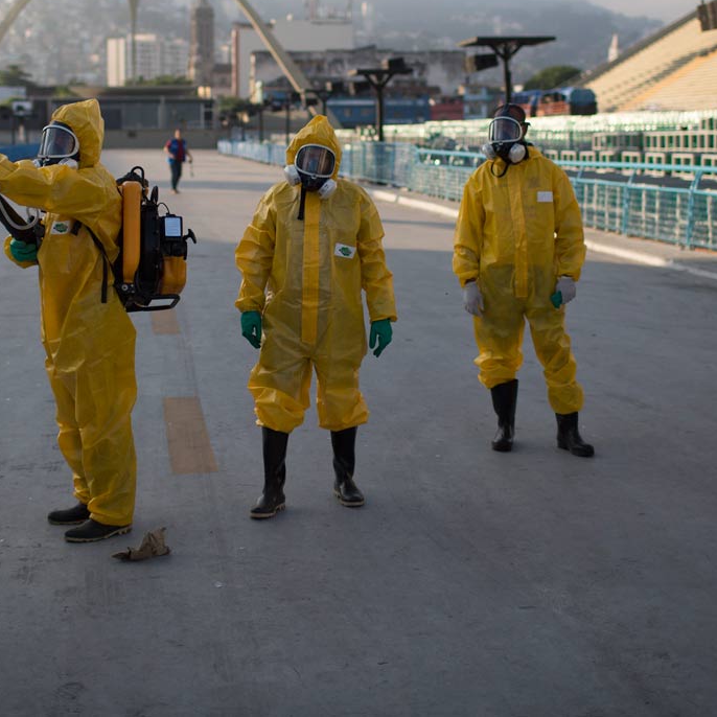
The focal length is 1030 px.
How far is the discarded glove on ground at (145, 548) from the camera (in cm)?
432.0
